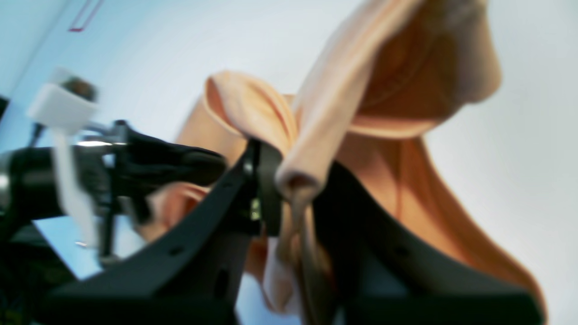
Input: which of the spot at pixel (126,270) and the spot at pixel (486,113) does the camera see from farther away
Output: The spot at pixel (486,113)
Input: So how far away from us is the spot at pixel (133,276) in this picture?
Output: Approx. 50 mm
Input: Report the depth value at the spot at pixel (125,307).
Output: Approx. 38 mm
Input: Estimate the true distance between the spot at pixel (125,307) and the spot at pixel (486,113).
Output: Approx. 293 mm
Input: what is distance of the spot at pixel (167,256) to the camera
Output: Approx. 56 mm
